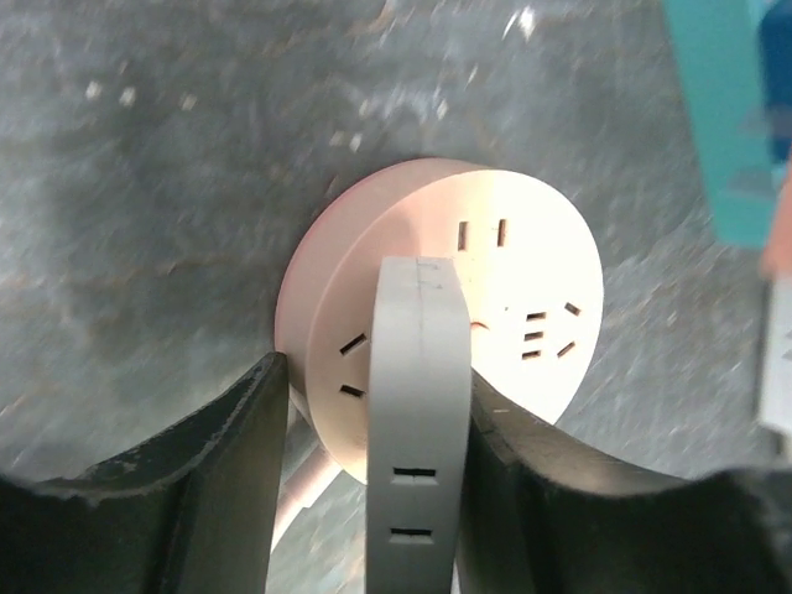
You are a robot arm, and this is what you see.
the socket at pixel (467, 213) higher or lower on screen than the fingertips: higher
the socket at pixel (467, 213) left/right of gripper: right
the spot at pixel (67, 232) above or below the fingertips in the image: above
